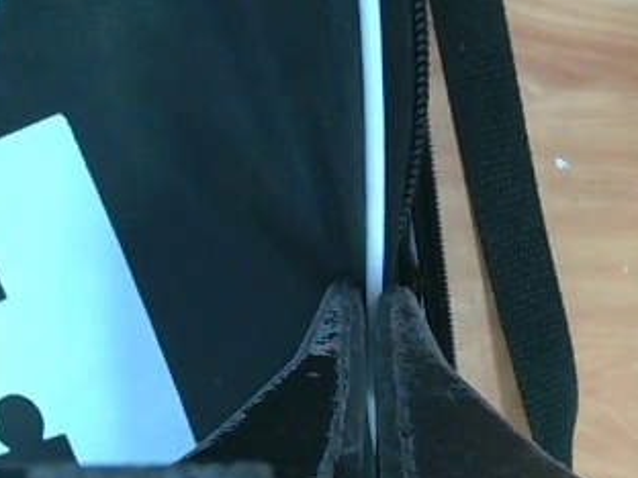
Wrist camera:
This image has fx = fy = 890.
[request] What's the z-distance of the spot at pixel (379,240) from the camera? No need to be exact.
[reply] 6 inches
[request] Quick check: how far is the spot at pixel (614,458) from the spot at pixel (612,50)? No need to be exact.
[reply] 5 inches
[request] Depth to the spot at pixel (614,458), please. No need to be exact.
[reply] 10 inches
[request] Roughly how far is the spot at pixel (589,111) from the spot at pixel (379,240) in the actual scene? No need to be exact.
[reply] 4 inches
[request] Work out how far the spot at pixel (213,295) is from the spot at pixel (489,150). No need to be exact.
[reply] 3 inches
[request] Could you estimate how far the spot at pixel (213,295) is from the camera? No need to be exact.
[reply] 8 inches
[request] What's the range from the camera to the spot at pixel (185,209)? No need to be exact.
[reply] 8 inches
